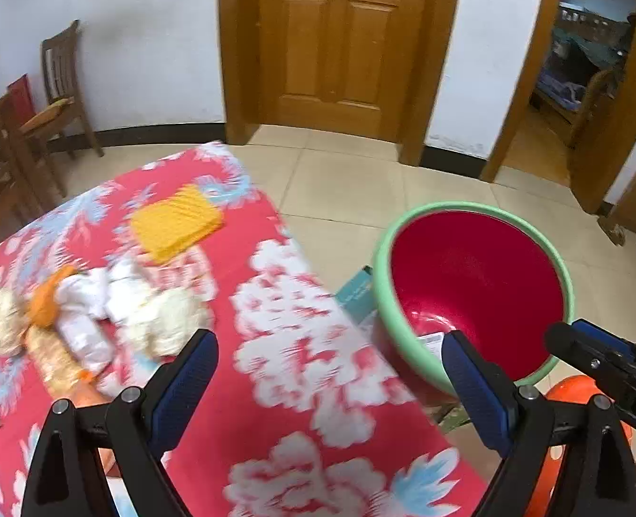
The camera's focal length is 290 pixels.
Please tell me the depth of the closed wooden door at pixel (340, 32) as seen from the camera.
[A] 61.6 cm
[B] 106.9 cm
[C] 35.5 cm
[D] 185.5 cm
B
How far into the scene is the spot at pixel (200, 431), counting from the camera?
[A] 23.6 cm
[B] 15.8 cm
B
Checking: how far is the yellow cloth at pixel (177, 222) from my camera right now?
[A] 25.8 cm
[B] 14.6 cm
A
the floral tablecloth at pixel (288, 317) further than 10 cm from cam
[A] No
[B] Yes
B
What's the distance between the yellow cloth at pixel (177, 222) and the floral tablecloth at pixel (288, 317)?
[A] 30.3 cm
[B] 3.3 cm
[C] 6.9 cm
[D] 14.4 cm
D
